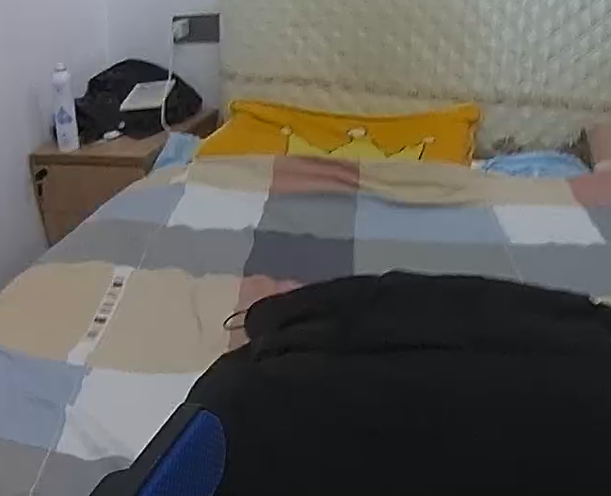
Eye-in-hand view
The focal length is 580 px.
Would you say the point at (x=438, y=102) is behind the point at (x=334, y=206), depth-wise, from the camera's view? (Y/N)

Y.

How far back from the lens is the point at (x=64, y=209)? (in meters) Roughly is fine.

1.5 metres.

what depth is the point at (x=101, y=47) at
(in meters) Roughly is fine.

1.7 metres.

If I drew a straight line from the point at (x=166, y=13) to the point at (x=520, y=37), how long would it be? (in meters) Roughly is fine.

1.0 metres.

camera to the point at (x=520, y=37) distance pls
(in meters) Roughly is fine.

1.3 metres.

